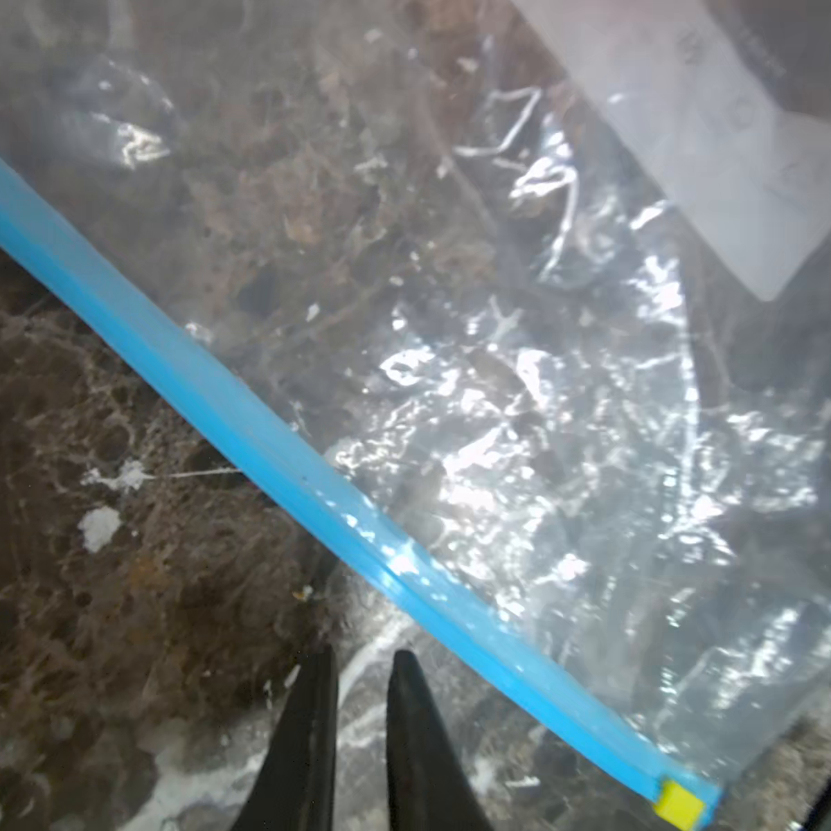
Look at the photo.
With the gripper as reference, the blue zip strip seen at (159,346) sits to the left.
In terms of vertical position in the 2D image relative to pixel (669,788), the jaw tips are further up.
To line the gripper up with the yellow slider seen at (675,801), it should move 0.094 meters to the right and 0.070 meters down.
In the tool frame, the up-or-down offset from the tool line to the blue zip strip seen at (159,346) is 0.053 meters up.
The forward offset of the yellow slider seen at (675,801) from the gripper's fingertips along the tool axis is 0.011 meters.
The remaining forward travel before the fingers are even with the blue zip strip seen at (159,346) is 0.038 meters.
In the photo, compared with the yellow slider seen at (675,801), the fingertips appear higher.
